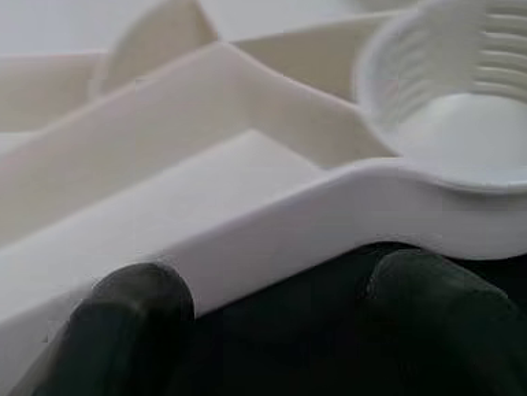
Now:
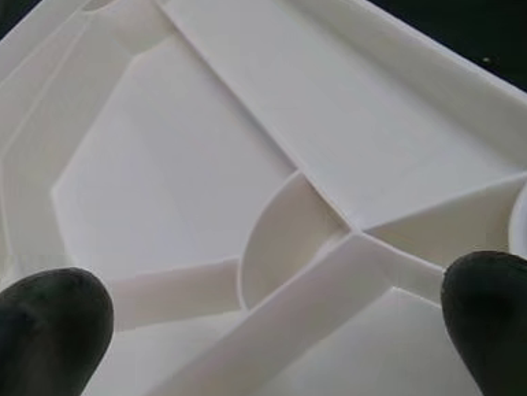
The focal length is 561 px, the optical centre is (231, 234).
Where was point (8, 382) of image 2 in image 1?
on the gripper
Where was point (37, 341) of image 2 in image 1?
on the gripper
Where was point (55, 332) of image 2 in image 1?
on the gripper
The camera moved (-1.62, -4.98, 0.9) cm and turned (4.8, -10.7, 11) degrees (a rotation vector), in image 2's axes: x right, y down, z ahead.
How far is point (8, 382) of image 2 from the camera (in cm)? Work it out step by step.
In image 1: it moves with the camera, so can't triangulate
Depth ≈ 6.6 cm
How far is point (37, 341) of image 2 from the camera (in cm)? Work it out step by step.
In image 1: it moves with the camera, so can't triangulate
Depth ≈ 7.5 cm
